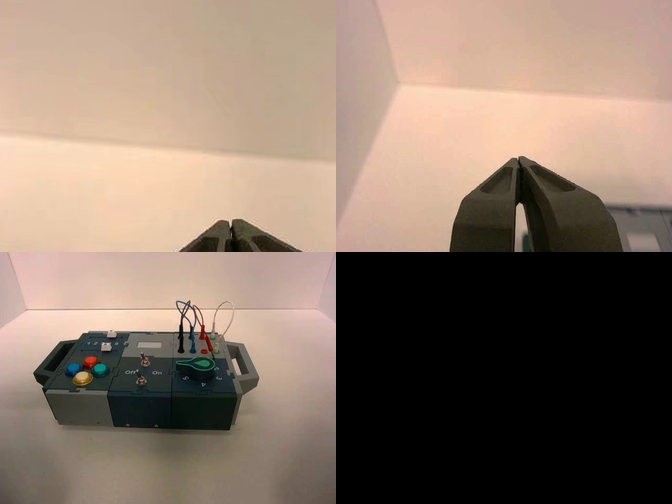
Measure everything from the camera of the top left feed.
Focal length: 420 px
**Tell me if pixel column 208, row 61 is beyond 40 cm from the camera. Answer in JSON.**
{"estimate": true}

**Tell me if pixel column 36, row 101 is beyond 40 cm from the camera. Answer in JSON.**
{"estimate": true}

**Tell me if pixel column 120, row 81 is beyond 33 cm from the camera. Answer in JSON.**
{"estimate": true}

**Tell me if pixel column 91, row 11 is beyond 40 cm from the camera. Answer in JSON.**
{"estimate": true}

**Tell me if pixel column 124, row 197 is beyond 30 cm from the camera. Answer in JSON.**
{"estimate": true}

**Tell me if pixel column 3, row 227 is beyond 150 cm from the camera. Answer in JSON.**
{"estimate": false}

